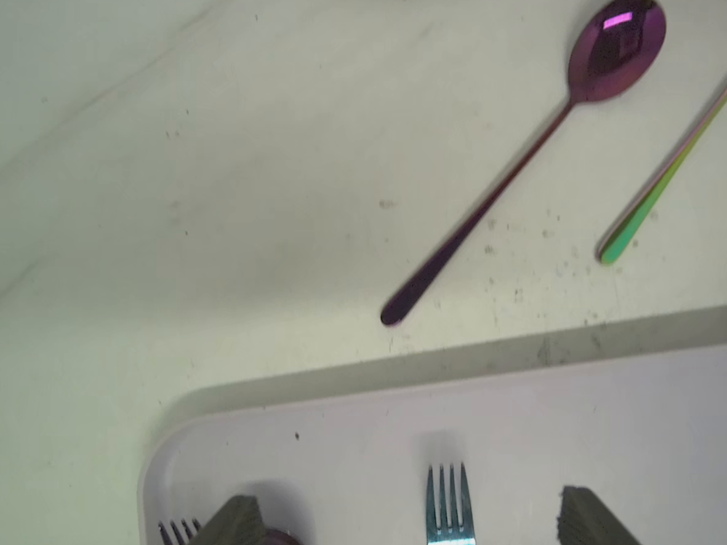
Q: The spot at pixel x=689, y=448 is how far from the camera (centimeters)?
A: about 20 cm
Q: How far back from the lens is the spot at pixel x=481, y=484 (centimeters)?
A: about 20 cm
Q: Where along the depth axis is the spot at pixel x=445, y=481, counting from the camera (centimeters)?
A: about 20 cm
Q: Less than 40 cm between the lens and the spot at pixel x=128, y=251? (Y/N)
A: Y
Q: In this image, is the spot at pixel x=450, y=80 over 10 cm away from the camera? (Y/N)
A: Y
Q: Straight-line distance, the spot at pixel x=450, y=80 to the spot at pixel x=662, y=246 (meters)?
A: about 0.14 m
